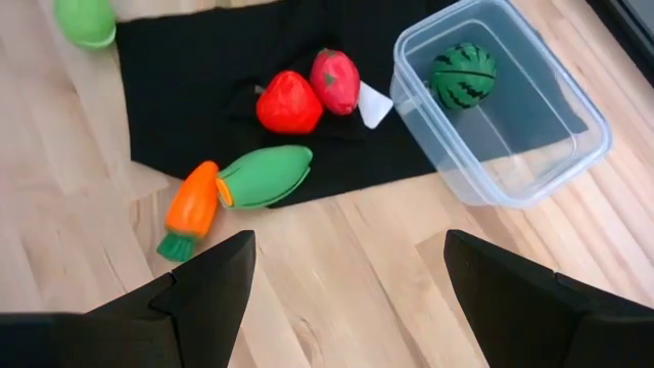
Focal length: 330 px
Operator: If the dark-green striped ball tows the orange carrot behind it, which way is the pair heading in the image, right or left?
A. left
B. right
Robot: B
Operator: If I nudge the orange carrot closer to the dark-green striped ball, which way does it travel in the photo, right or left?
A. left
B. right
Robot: B
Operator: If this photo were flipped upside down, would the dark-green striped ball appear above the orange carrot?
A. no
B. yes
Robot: A
